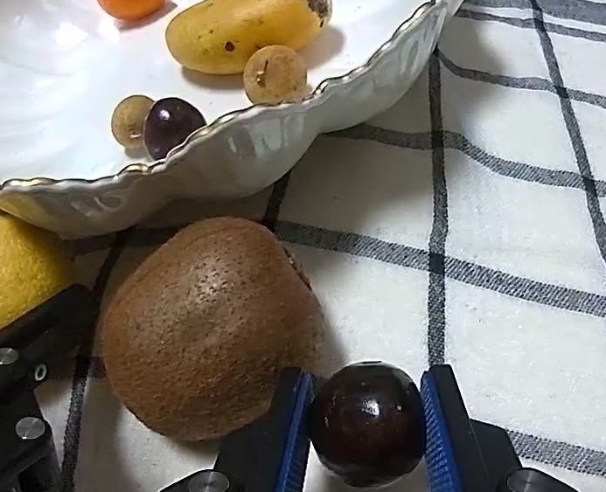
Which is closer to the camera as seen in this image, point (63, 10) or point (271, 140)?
point (271, 140)

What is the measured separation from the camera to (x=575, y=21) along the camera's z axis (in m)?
0.23

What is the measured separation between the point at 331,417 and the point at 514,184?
0.390ft

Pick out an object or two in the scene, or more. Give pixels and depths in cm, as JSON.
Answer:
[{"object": "dark plum", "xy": [365, 421], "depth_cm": 10.5}]

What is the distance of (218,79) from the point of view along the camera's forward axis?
0.783 ft

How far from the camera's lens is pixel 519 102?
0.21 metres

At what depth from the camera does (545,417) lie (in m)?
0.14

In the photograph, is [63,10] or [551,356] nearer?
[551,356]

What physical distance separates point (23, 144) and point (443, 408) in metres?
0.23

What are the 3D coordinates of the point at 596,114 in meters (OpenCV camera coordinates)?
(0.121, -0.055, 0.197)

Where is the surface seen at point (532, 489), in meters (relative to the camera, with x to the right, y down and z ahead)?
(0.033, 0.037, 0.069)

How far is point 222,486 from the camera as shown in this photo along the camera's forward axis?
0.249 ft

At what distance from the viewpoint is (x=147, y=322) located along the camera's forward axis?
129 mm

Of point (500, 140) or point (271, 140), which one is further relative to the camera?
point (500, 140)

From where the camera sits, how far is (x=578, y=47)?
0.22m

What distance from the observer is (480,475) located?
2.96 inches

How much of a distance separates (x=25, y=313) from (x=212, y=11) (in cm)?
14.6

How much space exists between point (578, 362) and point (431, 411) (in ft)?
0.24
